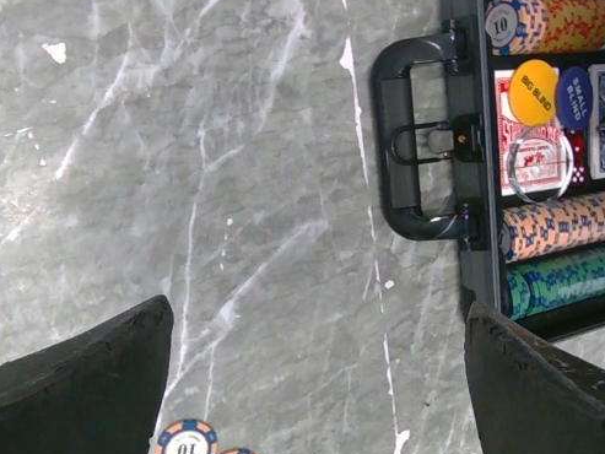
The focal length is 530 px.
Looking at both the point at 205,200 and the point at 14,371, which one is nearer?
the point at 14,371

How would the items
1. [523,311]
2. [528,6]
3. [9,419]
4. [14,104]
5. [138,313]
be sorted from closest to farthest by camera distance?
[9,419] < [138,313] < [14,104] < [528,6] < [523,311]

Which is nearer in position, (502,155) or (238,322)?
(238,322)

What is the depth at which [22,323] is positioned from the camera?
314 millimetres

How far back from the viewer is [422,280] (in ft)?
1.315

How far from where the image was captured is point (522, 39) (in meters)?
0.360

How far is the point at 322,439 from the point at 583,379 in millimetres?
328

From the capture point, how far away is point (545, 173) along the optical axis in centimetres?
39.2

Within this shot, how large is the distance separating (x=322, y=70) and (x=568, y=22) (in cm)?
18.0

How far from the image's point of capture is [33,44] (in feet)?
0.995

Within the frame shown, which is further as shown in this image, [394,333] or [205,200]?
[394,333]

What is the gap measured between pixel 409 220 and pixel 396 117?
0.071 metres

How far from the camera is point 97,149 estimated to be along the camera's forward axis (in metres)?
0.318

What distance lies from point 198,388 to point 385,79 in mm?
240

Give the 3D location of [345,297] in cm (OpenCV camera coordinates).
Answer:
(3.2, 5.1, 38.1)

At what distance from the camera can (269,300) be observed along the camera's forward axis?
361 mm

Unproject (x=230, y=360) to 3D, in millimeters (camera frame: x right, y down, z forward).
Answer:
(-48, 89, 356)

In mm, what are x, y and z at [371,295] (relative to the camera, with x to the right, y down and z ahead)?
(51, 50, 387)

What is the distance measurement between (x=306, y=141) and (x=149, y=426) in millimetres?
257

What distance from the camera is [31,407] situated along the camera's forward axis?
8.2cm

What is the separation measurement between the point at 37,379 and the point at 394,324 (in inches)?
13.02

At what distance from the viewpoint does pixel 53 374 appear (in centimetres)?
9.1

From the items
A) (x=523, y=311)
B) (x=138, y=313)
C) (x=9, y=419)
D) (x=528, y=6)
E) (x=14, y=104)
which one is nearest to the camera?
(x=9, y=419)
